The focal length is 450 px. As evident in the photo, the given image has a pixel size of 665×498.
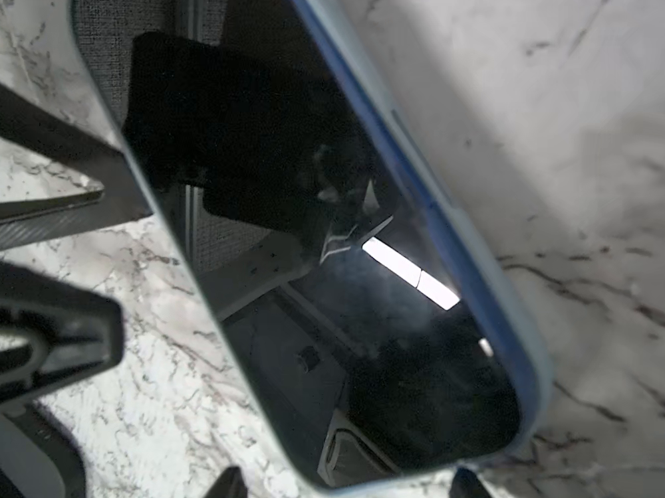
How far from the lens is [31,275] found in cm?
8.0

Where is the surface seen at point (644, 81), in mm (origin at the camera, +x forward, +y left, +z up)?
(70, -51, 25)

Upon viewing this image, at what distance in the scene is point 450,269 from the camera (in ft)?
0.280

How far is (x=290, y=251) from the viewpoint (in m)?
0.111

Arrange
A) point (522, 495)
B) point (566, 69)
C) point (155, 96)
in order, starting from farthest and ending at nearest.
point (155, 96), point (522, 495), point (566, 69)

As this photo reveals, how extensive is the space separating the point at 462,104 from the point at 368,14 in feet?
0.089

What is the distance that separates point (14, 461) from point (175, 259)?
0.202 meters

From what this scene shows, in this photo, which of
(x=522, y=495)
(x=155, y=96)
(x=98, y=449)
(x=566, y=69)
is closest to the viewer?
(x=566, y=69)

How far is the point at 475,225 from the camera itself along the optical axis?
9.0cm

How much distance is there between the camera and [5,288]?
77 millimetres

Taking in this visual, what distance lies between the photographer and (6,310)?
7.9 centimetres

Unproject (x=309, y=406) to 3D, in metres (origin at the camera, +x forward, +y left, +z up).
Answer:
(0.119, 0.006, -0.039)

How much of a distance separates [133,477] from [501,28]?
7.96 inches

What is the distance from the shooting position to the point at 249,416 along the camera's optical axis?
14.1cm

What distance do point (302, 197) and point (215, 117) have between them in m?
0.030

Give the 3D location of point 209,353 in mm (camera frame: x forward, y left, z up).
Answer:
(145, 39, -31)

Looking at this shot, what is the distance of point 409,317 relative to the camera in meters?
0.099

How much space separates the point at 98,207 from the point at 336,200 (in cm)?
8.1

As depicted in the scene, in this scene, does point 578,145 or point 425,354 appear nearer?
point 578,145

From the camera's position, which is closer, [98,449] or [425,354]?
[425,354]

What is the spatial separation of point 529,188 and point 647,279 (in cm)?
2.5

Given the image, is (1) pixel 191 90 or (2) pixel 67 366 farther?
(1) pixel 191 90

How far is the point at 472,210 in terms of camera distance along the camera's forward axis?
0.089 m
